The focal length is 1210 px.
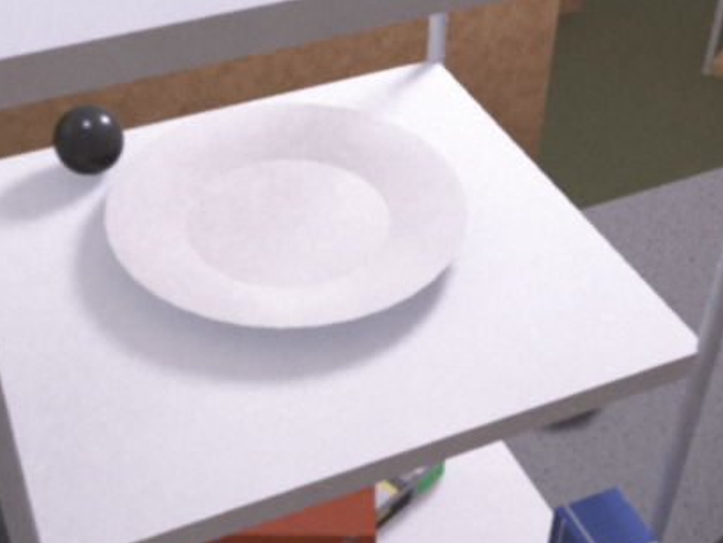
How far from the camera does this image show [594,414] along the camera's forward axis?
95.7 cm

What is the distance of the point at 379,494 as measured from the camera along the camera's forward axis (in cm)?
83.8

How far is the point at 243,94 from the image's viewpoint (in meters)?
1.333

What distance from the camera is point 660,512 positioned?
0.714 metres

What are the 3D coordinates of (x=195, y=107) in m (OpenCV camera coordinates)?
(-0.181, -0.179, 1.316)

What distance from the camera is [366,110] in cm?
79.3

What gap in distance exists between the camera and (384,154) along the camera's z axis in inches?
29.02

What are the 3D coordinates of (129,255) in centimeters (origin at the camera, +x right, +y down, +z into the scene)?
(-12.6, -0.9, 65.5)

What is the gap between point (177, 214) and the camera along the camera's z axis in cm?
69.8

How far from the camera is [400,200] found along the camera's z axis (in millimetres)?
710

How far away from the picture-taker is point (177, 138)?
73.8cm
